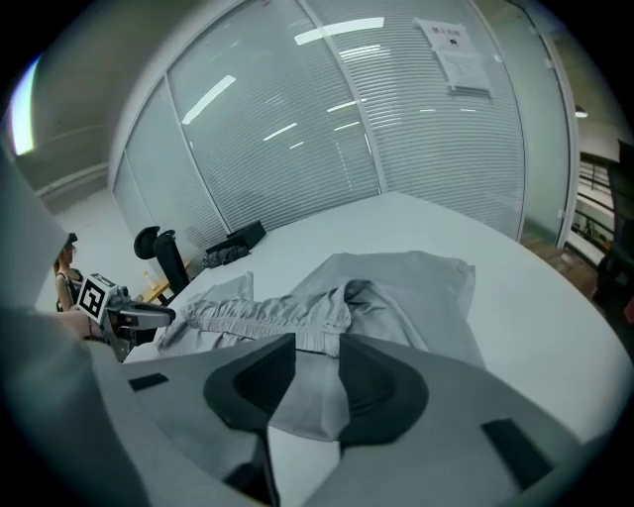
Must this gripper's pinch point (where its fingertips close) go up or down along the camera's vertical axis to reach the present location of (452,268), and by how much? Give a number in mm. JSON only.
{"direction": "up", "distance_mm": 36}

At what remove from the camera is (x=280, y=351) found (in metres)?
0.081

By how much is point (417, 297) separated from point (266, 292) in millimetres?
255

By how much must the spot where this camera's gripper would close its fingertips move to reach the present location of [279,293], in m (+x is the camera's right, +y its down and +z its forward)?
(-0.062, 0.016, 0.159)

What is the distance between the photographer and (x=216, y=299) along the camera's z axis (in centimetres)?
31.6

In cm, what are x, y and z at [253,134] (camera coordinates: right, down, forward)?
(-35.4, -67.2, 64.8)

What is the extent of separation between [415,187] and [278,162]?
74.0cm

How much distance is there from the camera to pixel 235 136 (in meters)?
0.659

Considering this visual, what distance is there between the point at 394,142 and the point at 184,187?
1.442 metres

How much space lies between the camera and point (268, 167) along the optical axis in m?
0.742

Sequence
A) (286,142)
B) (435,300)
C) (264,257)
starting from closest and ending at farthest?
1. (435,300)
2. (264,257)
3. (286,142)

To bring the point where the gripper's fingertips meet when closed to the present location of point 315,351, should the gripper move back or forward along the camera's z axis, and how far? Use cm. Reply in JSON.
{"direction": "forward", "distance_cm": 3.6}

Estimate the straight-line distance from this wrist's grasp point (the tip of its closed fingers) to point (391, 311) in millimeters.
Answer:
100

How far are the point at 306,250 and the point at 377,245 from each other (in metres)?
0.185

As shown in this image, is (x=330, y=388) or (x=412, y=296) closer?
(x=330, y=388)

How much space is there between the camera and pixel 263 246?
593mm

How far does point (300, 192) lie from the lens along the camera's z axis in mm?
789

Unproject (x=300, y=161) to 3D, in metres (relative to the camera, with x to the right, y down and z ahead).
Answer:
(-0.089, -0.494, 0.703)

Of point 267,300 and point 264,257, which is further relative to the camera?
point 264,257

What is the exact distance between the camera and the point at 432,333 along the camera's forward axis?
111 millimetres

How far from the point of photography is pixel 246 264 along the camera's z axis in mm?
470

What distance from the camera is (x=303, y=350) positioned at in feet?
0.487

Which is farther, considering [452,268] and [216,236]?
[216,236]

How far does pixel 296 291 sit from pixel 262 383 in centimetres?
18.7

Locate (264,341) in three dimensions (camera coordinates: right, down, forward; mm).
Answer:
(-34, 55, 86)

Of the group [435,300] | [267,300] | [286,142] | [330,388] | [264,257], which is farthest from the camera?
[286,142]

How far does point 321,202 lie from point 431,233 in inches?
24.82
